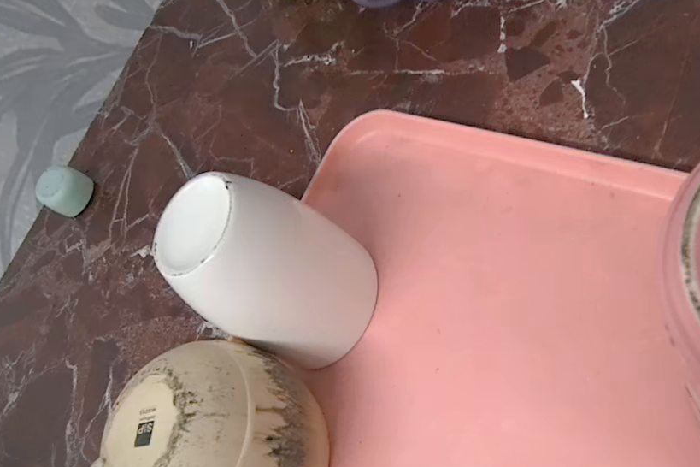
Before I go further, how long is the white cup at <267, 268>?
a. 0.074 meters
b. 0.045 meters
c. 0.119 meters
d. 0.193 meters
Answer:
c
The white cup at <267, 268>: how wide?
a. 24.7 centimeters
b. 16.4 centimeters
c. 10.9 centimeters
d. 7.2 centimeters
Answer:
d
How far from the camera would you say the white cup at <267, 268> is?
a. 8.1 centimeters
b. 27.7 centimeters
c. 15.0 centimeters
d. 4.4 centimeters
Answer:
b
